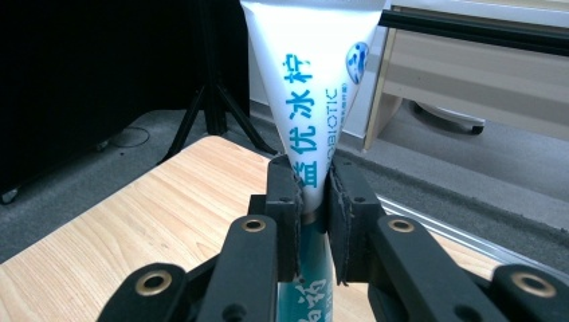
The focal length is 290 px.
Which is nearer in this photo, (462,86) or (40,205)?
(462,86)

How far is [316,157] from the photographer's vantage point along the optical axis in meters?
0.088

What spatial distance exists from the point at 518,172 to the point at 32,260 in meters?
1.716

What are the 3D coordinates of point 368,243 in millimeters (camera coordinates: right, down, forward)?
(22, 22, 77)

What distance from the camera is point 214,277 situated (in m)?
0.055

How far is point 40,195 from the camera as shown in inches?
48.38

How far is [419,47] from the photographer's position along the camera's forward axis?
1110mm

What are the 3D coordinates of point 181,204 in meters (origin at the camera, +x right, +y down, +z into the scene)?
(-0.142, 0.061, 0.404)

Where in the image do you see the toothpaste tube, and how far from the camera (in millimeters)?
(316,94), 81 millimeters

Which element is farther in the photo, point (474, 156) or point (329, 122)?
point (474, 156)

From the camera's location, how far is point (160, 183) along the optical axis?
43.6cm

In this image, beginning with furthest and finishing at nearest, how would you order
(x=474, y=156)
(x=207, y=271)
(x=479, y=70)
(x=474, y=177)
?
(x=474, y=156)
(x=474, y=177)
(x=479, y=70)
(x=207, y=271)

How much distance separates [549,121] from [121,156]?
178.5cm

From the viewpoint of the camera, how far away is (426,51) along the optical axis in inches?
43.54

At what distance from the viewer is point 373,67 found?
1242mm

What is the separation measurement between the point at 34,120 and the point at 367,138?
1.415m

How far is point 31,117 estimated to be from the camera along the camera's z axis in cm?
111.5

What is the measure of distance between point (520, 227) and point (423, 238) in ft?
4.532
